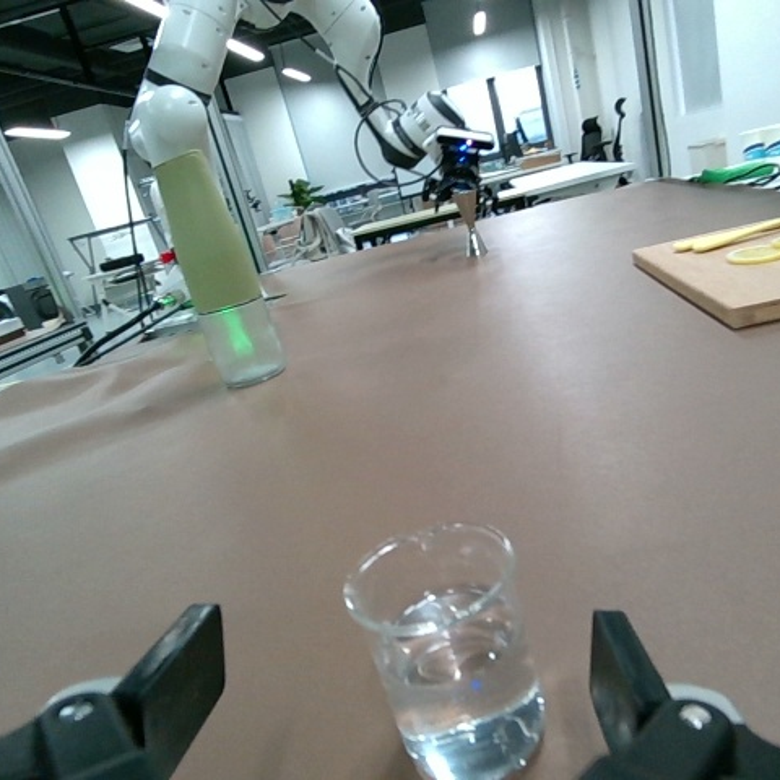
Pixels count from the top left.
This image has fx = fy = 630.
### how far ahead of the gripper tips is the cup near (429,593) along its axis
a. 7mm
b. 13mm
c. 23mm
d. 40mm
d. 40mm

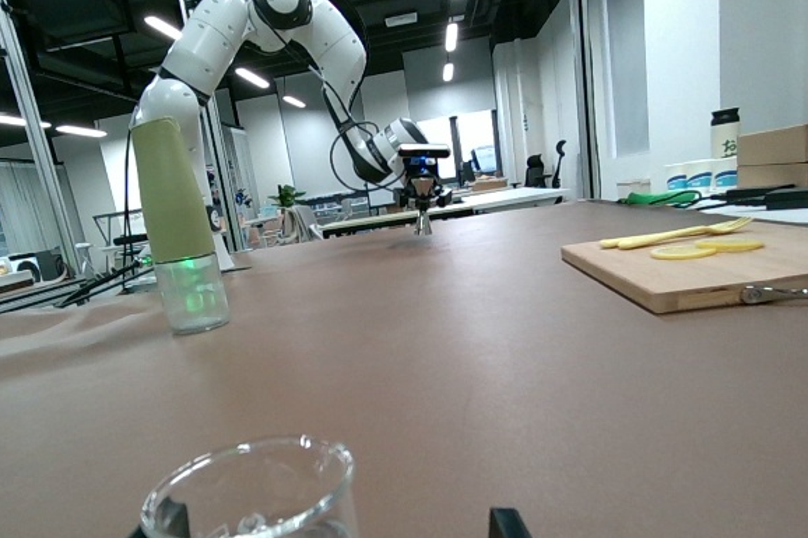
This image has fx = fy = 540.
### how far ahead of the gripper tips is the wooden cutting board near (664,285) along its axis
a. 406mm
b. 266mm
b. 266mm

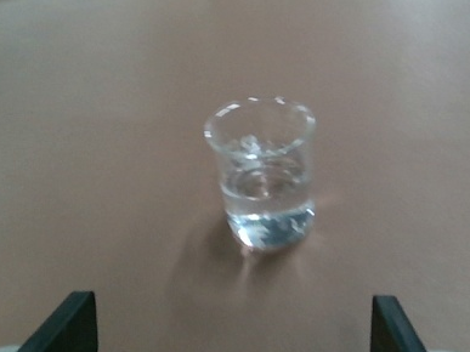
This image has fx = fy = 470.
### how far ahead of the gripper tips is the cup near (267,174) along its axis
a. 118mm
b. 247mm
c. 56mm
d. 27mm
c. 56mm

